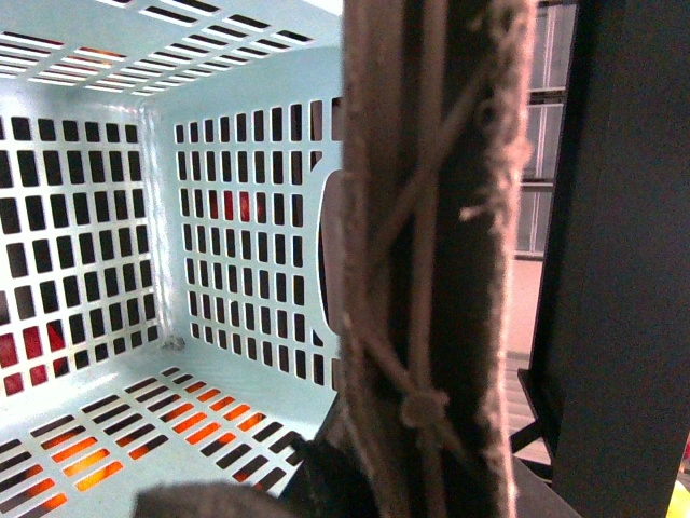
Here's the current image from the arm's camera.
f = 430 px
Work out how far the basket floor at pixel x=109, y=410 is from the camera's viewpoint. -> 299mm from the camera.
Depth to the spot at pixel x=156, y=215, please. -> Estimated at 338mm.
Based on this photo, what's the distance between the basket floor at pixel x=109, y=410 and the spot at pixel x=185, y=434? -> They're about 62mm apart.
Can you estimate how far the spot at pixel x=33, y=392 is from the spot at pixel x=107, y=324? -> About 62mm apart.
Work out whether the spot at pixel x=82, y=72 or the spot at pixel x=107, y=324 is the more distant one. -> It's the spot at pixel x=107, y=324.
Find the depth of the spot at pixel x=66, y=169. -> Around 280mm.
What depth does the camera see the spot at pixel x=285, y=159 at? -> Around 277mm.
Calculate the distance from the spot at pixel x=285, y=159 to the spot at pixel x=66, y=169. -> Close to 145mm.
